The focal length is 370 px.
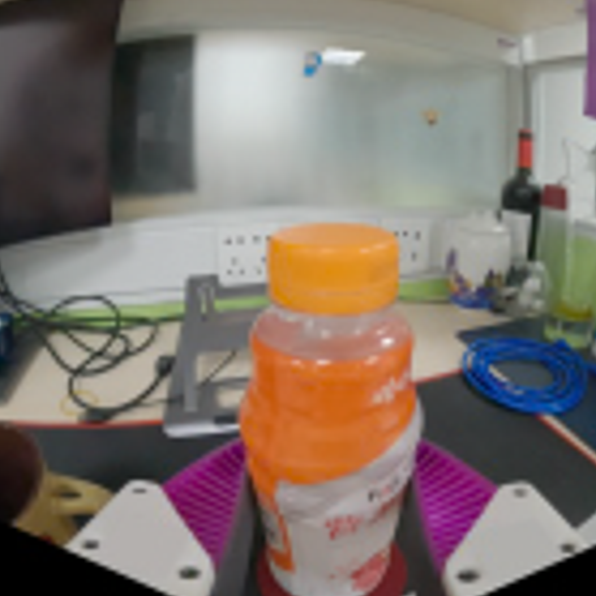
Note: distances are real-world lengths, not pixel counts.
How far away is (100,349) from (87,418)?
0.12 m

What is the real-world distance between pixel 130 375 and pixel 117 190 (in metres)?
0.25

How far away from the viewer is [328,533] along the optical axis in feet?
0.32

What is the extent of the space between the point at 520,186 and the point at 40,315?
77.7 cm

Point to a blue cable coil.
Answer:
(525, 370)

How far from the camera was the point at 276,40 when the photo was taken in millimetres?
439

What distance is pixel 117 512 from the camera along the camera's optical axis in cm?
7.8

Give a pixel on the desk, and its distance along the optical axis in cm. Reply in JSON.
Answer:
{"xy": [490, 452], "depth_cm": 25.6}

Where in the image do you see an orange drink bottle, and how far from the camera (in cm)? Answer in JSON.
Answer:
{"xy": [332, 409], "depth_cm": 8.7}

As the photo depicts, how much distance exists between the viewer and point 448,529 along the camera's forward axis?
7.7 cm

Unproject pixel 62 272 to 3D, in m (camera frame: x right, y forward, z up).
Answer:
(-0.341, 0.460, 0.033)

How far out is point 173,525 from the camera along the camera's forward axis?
78 mm

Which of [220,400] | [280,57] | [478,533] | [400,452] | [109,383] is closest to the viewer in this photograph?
[478,533]

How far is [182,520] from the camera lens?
8.1 centimetres

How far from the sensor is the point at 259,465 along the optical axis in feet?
0.32

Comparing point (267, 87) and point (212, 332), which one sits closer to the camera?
point (212, 332)

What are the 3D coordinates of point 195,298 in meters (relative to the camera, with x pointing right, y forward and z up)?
(-0.117, 0.415, 0.000)

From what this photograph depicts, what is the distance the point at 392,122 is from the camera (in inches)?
20.19

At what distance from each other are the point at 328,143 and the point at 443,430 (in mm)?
407

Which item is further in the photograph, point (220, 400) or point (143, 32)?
point (143, 32)
